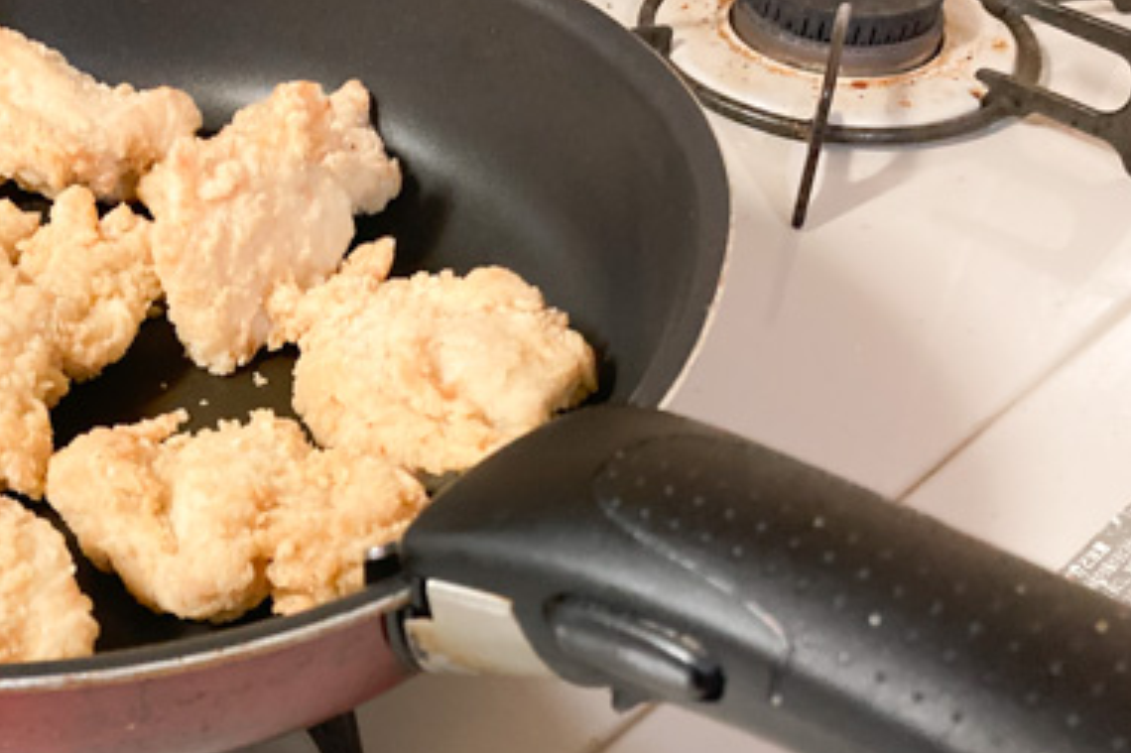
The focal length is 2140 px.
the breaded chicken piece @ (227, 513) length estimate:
68mm
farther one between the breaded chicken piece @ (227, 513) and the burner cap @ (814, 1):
The burner cap
